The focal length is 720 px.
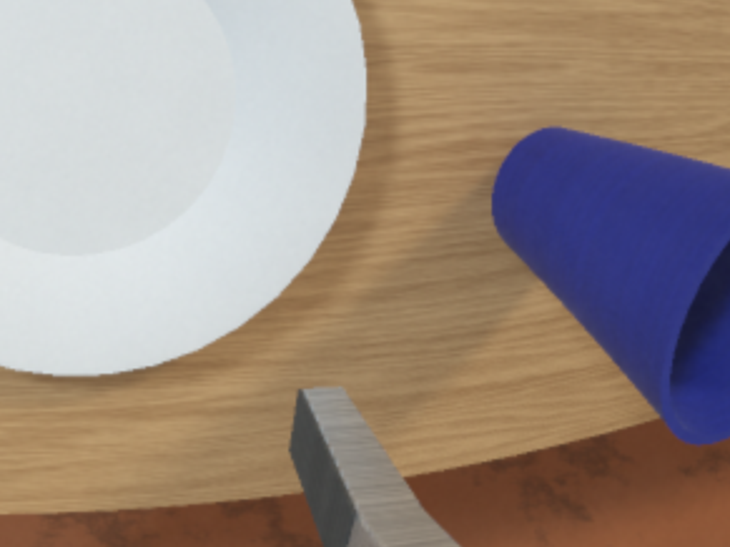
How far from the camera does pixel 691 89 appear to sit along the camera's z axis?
0.953 feet

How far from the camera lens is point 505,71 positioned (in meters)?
0.256

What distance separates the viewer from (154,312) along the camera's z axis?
0.233 m

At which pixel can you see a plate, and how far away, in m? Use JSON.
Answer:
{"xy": [74, 86], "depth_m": 0.203}

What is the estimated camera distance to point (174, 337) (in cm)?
23.7

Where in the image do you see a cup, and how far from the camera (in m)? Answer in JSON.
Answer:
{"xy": [653, 257], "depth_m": 0.182}

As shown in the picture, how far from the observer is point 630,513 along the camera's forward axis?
78.7 centimetres

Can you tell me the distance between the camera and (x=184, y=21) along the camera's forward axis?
0.207m

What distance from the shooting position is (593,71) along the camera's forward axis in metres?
0.269
